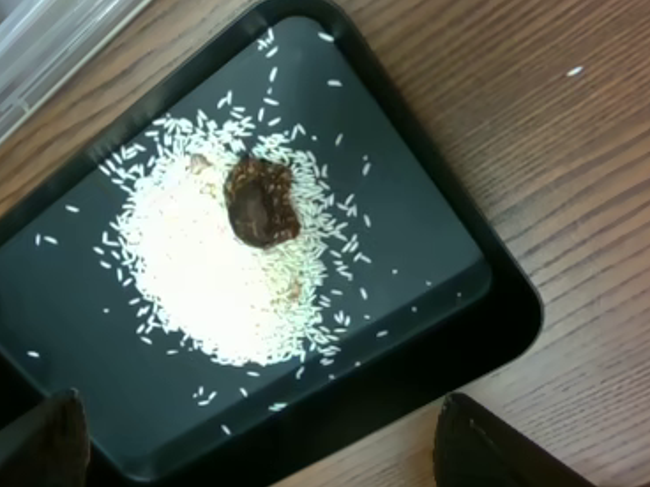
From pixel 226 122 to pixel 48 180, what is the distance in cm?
9.6

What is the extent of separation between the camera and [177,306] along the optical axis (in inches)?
11.71

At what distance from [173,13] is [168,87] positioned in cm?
3.3

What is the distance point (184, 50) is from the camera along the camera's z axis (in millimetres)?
249

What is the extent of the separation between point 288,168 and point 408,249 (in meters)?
0.071

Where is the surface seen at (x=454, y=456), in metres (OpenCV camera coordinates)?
(0.019, 0.032, 0.091)

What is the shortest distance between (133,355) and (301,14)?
19.9 cm

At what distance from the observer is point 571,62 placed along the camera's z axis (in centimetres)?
25.4

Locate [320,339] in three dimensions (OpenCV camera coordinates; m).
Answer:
(-0.003, 0.050, 0.306)

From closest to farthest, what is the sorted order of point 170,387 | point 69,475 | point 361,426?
1. point 69,475
2. point 361,426
3. point 170,387

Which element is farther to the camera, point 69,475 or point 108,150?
point 108,150

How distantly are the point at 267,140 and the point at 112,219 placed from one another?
0.089m

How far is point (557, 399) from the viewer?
1.064 ft

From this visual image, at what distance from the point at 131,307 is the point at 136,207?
0.190 ft

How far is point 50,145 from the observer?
266mm

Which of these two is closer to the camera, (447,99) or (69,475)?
(69,475)

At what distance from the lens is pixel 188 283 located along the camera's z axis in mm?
292

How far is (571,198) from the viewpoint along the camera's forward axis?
0.279 meters

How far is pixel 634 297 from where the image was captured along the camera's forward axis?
30.0cm

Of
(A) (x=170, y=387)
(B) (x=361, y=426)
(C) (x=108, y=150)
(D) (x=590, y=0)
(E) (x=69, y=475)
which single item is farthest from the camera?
(A) (x=170, y=387)

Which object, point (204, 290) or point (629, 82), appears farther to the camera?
point (204, 290)

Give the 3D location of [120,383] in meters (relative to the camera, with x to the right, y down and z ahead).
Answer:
(-0.116, 0.080, 0.318)

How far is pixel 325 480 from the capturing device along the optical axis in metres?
0.350
